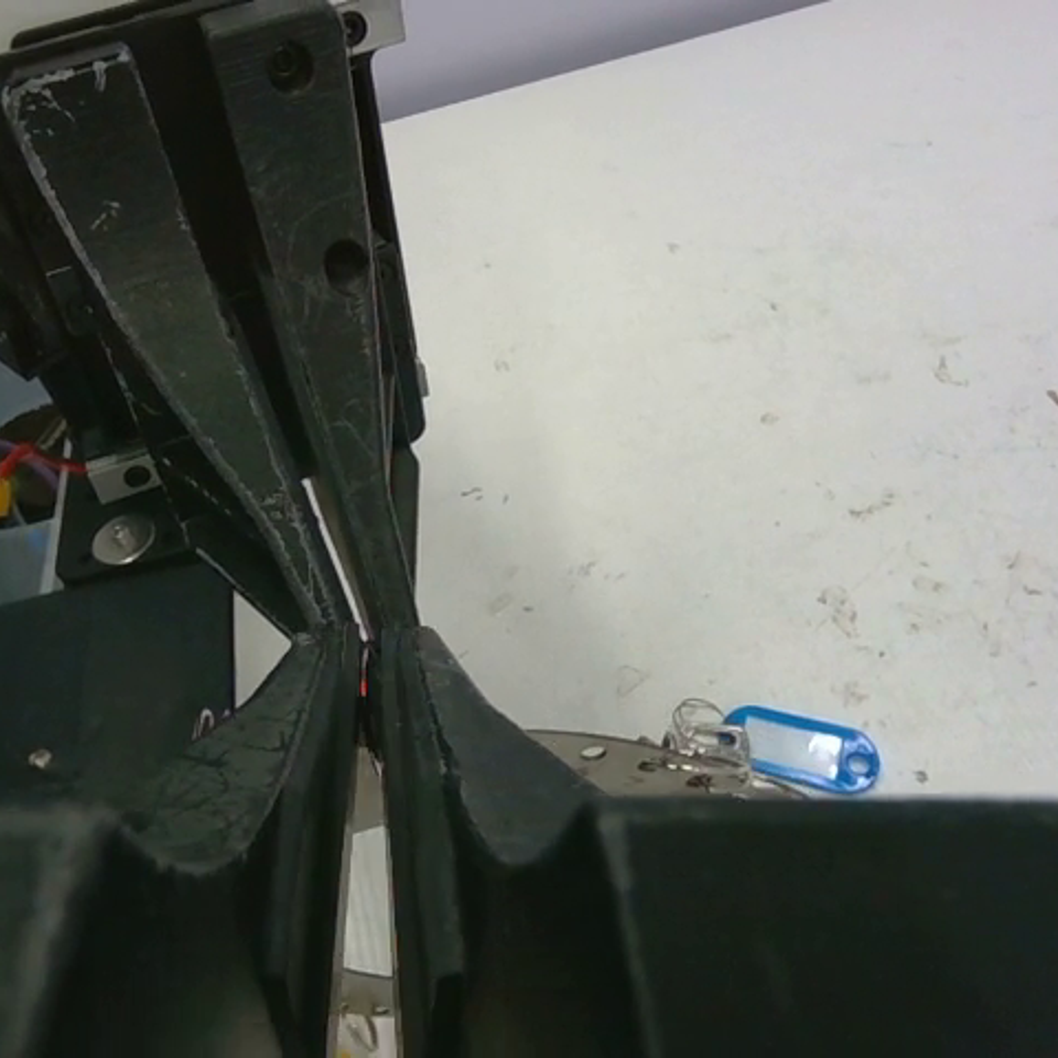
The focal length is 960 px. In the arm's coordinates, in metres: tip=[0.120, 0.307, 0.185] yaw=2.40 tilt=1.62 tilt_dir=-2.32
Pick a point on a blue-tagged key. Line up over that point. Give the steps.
Blue-tagged key: at (818, 754)
Going straight down, the gripper lands at: (516, 1003)
Offset right in the picture ≈ 0.103 m
Offset up in the picture ≈ 0.068 m
Picture right, in the arm's axes = (cos(yaw), sin(yaw)) = (cos(2.40), sin(2.40)) = (-0.737, 0.675)
Picture up, in the arm's axes = (-sin(yaw), cos(yaw)) = (-0.675, -0.737)
Move = offset right × picture right + offset up × picture up = 0.103 × (-0.737, 0.675) + 0.068 × (-0.675, -0.737) = (-0.122, 0.019) m
New position = tip + move = (0.120, 0.307) + (-0.122, 0.019) = (-0.002, 0.326) m
Length of the move = √((-0.122)² + 0.019²) = 0.123 m
Lined up before the move (within 0.02 m)? 0.123 ≥ 0.02, so no
